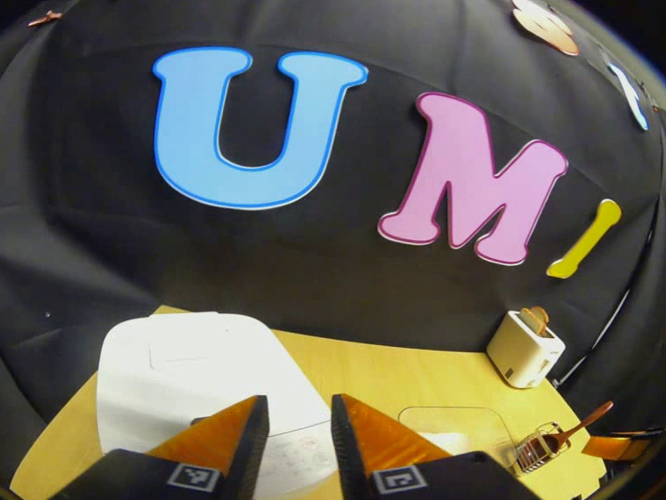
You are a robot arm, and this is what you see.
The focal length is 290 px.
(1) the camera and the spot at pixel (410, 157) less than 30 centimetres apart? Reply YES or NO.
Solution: NO
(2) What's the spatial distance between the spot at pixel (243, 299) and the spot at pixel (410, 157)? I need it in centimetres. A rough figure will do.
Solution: 45 centimetres
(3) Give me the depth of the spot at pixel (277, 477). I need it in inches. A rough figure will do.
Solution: 6 inches
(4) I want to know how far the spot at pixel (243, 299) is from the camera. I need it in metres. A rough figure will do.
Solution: 0.58 metres
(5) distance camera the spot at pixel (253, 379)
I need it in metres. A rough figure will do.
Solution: 0.27 metres
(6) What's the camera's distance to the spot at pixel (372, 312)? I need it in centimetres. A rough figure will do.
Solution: 62 centimetres
